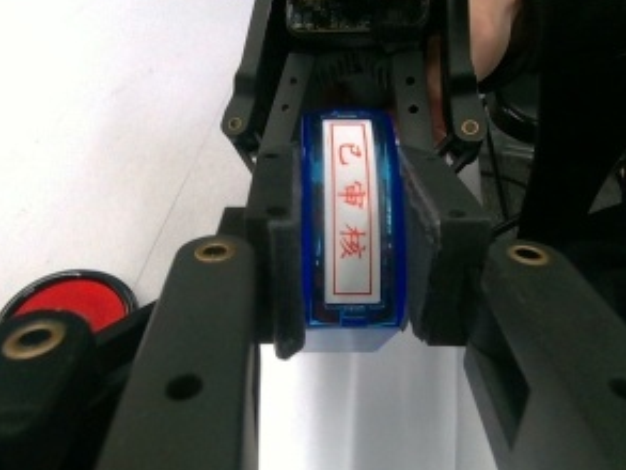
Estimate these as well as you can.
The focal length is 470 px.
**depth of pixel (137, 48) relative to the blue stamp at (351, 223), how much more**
~12 in

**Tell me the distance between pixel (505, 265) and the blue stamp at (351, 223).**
~1 in

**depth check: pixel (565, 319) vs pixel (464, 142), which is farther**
pixel (464, 142)

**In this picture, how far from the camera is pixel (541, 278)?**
~3 in

